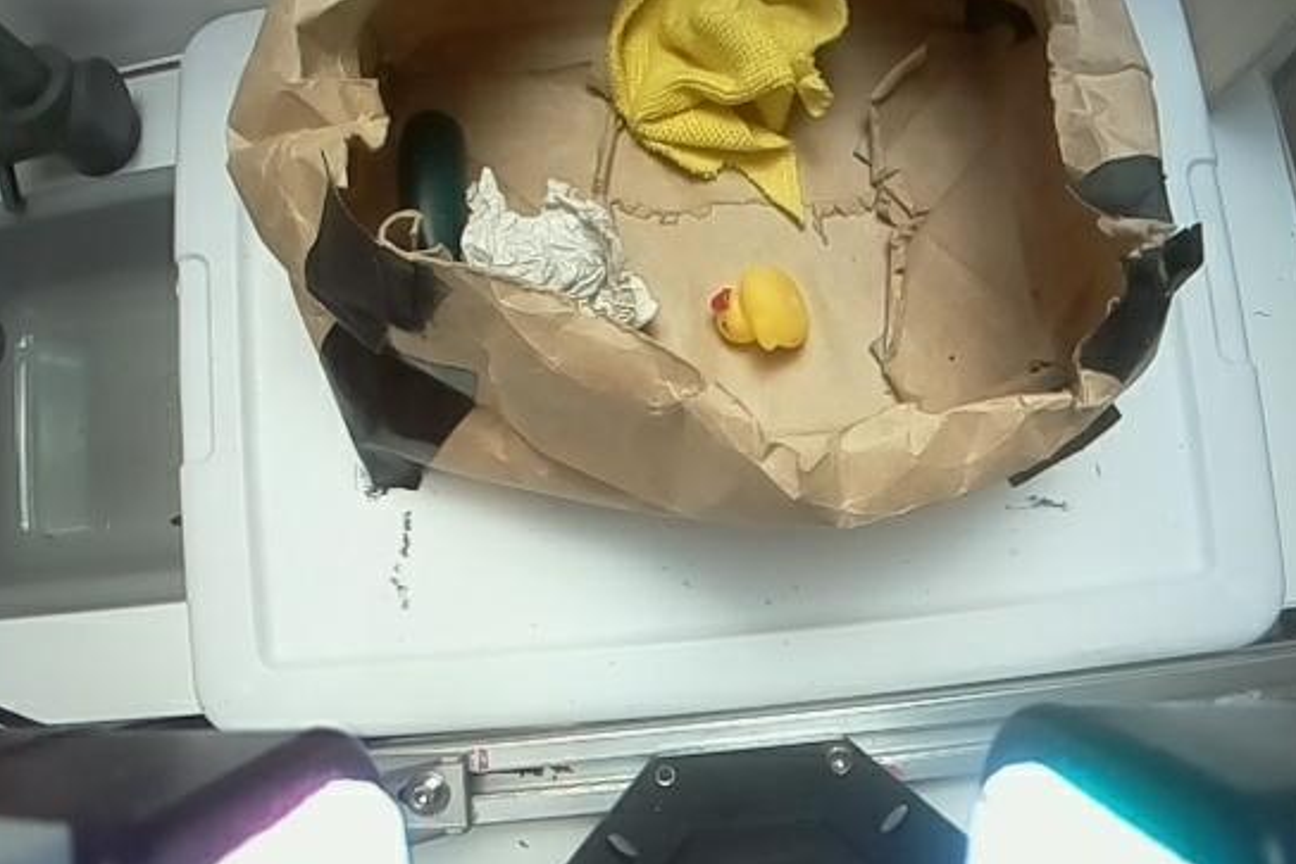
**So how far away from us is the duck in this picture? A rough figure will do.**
11 inches

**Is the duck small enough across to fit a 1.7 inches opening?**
Yes

